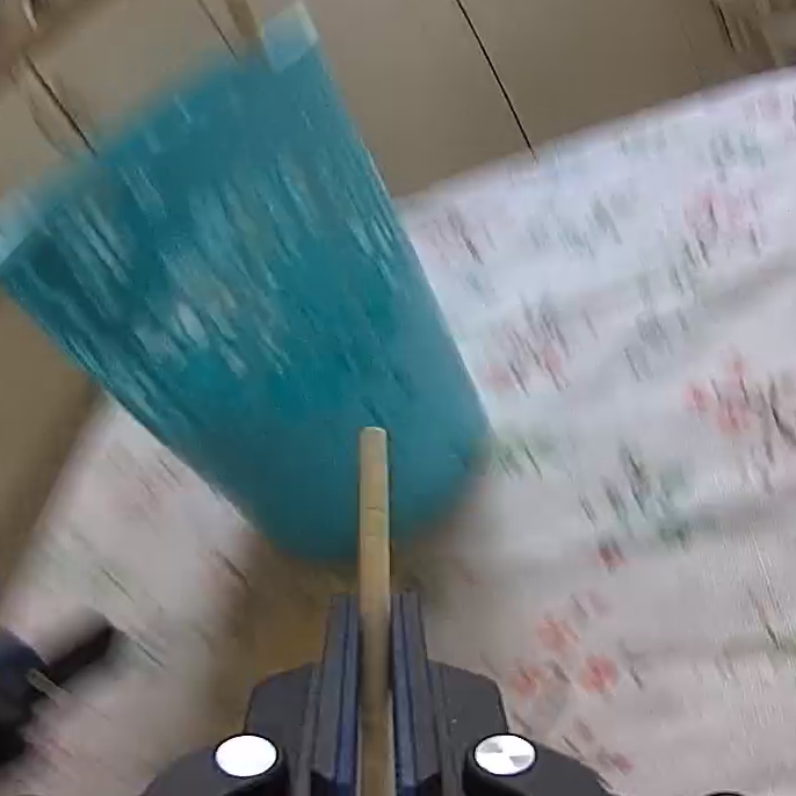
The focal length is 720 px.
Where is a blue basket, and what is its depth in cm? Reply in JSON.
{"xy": [231, 270], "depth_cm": 18.6}
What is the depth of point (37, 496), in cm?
143.6
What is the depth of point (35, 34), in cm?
107.1
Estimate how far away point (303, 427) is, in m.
0.22
